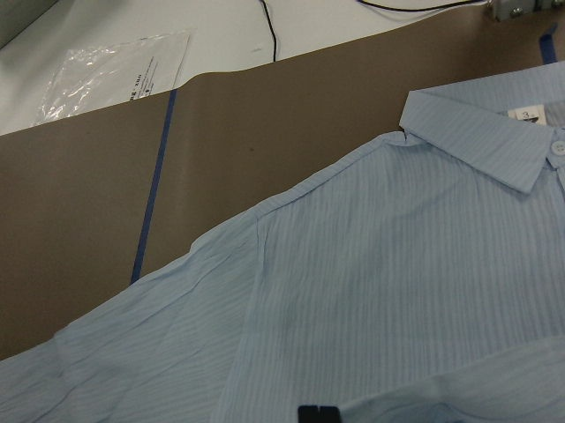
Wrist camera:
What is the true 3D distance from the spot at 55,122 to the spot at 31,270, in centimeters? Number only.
23.1

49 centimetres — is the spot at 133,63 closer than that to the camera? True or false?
False

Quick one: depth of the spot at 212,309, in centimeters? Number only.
36.5

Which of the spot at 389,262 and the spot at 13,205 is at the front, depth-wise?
spot at 389,262

